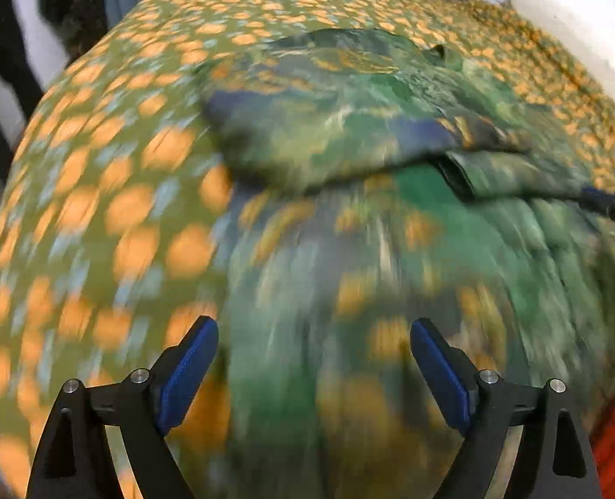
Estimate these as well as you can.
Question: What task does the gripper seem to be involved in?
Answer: It seems to be folding or spreading out a piece of patterned fabric.

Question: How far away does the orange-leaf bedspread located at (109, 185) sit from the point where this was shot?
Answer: Roughly 168 mm from the viewpoint.

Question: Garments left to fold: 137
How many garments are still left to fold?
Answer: 137 garments

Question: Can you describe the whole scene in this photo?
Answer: A green, blue and yellow patterned piece of fabric, partly folded over, lies on a green surface covered with an orange and pale blue pattern. Two black gripper fingers with blue pads reach in from the bottom of the view. The image is blurry, especially toward the bottom.

